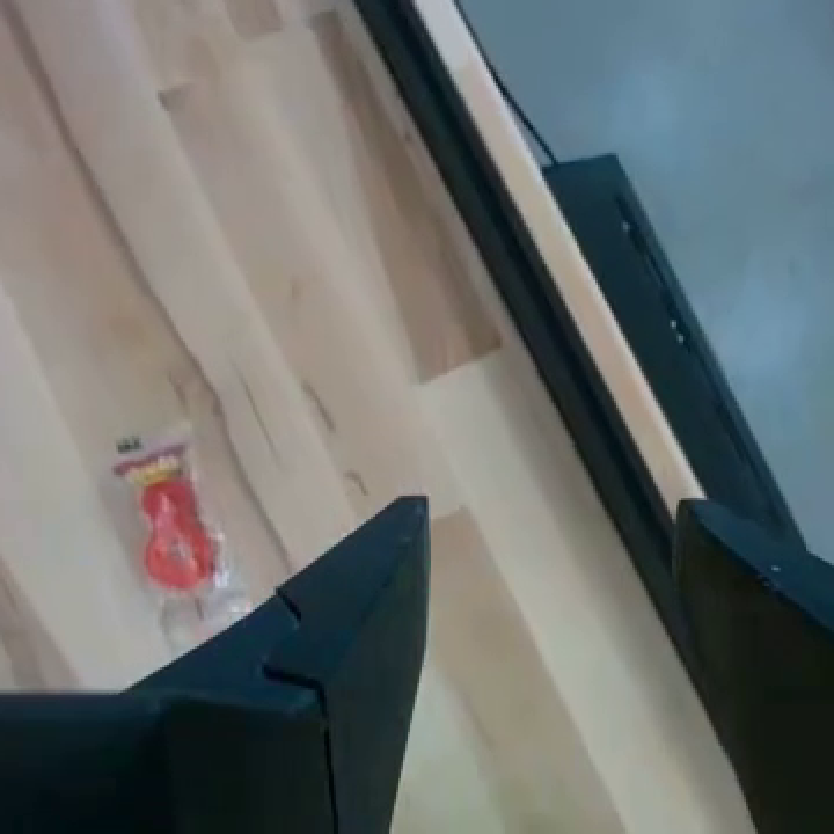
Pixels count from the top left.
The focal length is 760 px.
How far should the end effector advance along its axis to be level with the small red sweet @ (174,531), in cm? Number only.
16.9

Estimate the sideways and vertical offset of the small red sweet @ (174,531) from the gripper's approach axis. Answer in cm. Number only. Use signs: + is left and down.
14.1, 9.5

